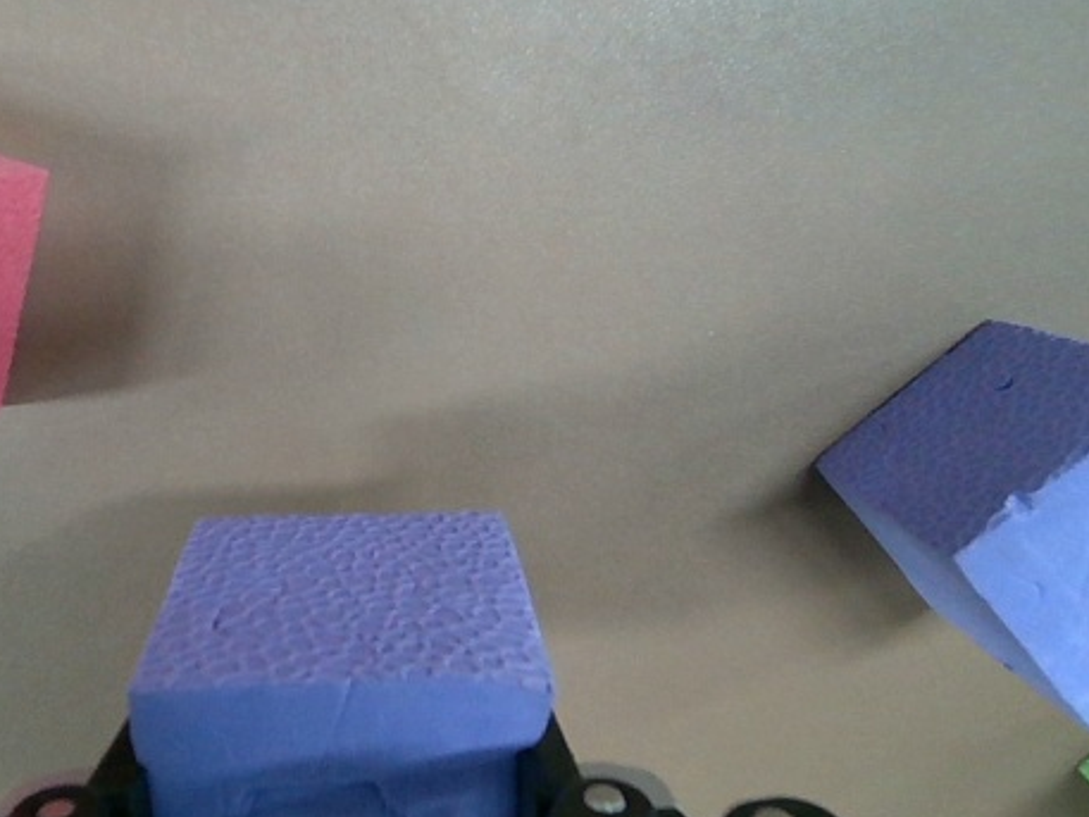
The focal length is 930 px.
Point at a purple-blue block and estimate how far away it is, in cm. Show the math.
Position in the image: (341, 684)
Endpoints: (132, 733), (547, 723)
Apparent size = sqrt((547 - 132)**2 + (733 - 723)**2) = 415 px
Actual size ~ 5.5 cm
Distance = focal length * actual size / apparent size = 930 * 5.5 / 415 = 12.3 cm
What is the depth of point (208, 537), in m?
0.166
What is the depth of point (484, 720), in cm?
12.2
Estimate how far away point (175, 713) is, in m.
0.119
